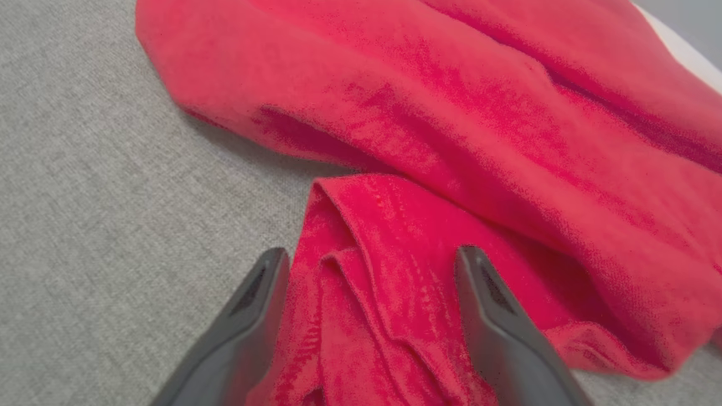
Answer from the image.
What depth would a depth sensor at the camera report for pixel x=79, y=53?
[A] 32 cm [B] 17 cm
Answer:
B
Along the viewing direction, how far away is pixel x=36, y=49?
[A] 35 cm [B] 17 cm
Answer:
B
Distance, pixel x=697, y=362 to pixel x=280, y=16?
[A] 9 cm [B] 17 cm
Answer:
B
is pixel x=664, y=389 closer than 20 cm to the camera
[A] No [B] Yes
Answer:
B
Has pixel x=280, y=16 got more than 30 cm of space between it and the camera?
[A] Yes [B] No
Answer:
B
